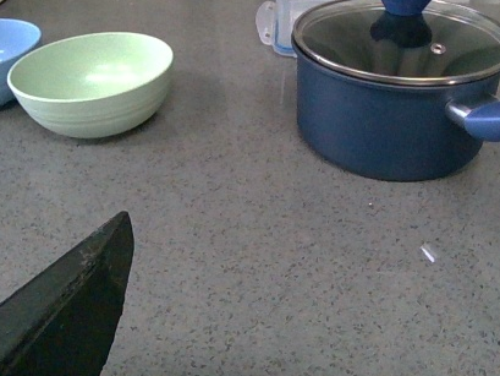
distance from fingertips to the dark navy pot at (402, 92)?
A. 235 millimeters B. 356 millimeters C. 812 millimeters D. 538 millimeters
A
